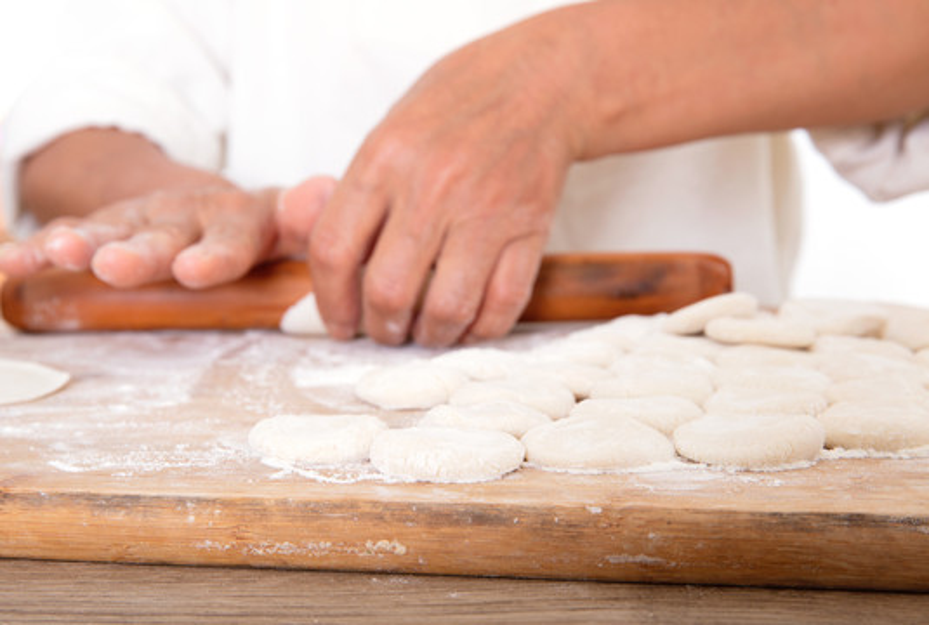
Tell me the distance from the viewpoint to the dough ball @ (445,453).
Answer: 42.4 cm
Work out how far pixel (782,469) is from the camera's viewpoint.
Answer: 43.2 cm
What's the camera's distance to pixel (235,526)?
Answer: 41.0 cm
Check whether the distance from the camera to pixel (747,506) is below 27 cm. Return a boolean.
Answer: false
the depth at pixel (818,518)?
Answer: 39.6 cm
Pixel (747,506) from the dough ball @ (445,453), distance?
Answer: 9.8 cm
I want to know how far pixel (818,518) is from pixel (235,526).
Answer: 18.2 cm
